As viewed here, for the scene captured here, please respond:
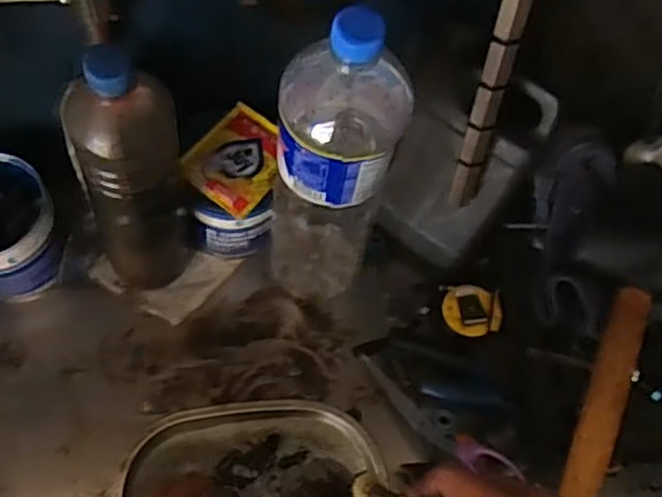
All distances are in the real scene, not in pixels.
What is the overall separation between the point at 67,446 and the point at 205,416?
0.127 metres

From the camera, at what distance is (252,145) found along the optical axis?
0.615m

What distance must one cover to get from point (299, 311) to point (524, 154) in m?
0.243

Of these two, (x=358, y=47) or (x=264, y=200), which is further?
(x=264, y=200)

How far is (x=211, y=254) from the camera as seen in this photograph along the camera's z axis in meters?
0.660

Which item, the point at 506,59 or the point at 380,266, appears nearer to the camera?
the point at 506,59

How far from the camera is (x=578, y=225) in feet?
1.993

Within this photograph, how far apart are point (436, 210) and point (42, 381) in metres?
0.393

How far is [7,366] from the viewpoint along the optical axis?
1.958 feet

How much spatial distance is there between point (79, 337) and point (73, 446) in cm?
10.5

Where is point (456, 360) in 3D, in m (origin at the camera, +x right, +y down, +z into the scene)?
(0.114, 0.104, 0.629)

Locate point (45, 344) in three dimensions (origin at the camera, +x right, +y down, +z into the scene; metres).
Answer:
(-0.267, 0.090, 0.614)

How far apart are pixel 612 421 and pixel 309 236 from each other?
1.024ft

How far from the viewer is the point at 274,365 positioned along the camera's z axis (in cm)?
61.8

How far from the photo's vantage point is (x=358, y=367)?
632mm

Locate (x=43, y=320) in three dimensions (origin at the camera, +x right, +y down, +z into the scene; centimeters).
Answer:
(-27.4, 6.9, 62.5)

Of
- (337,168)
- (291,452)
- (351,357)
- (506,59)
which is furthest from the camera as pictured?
(351,357)

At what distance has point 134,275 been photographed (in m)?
0.620

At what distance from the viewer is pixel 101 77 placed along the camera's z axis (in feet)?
1.386

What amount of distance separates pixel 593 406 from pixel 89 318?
449 millimetres

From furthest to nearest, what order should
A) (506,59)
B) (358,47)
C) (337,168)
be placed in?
1. (506,59)
2. (337,168)
3. (358,47)

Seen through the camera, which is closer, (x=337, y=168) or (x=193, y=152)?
(x=337, y=168)

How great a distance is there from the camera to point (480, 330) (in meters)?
0.630
